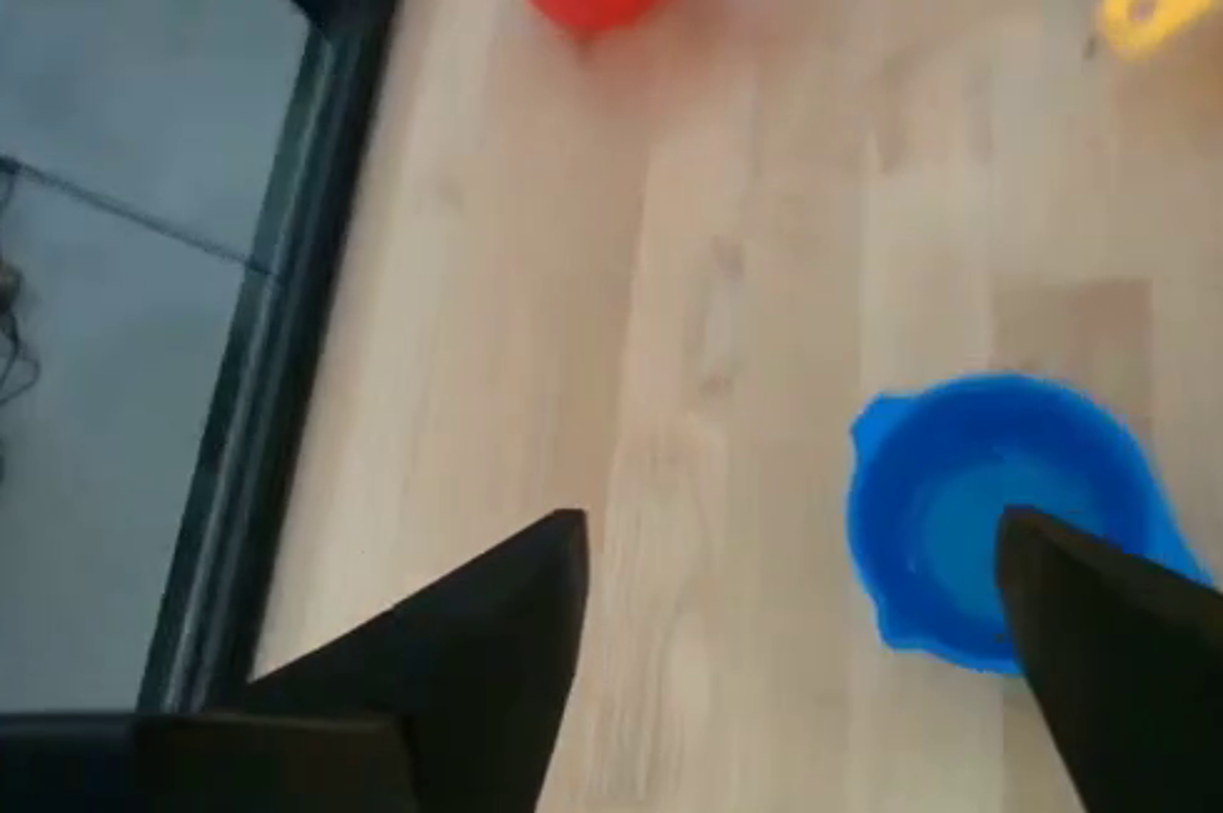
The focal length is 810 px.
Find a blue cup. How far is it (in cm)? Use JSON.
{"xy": [992, 442], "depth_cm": 24.0}
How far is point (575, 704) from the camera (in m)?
0.283
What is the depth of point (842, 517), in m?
0.270
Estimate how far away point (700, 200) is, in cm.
32.2
